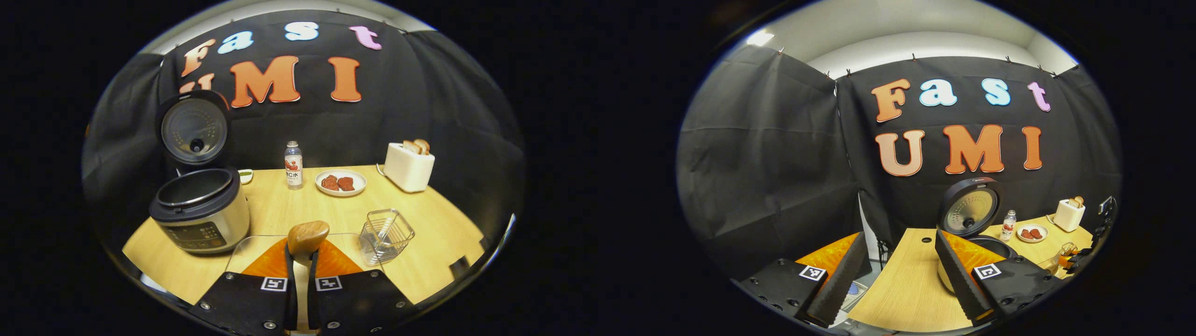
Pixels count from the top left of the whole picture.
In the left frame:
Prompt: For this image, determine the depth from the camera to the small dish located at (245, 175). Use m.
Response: Estimated at 0.718 metres.

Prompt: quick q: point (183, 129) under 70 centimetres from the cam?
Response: yes

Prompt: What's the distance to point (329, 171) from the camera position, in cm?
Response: 67.5 centimetres, roughly.

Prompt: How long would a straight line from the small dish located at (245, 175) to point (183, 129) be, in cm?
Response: Roughly 44.9 centimetres.

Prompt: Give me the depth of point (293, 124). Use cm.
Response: 72.1 centimetres from the camera.

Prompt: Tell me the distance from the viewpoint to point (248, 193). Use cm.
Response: Maybe 56.4 centimetres.

